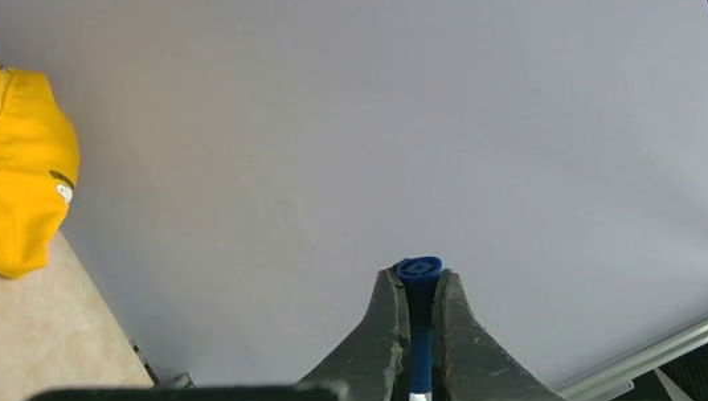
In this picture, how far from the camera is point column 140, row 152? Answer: 829 millimeters
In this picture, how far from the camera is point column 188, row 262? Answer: 854 millimeters
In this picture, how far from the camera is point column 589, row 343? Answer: 858 millimeters
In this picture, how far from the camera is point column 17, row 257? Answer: 634 millimeters
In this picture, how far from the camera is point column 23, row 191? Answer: 663 millimeters
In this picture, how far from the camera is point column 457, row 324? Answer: 103 millimeters
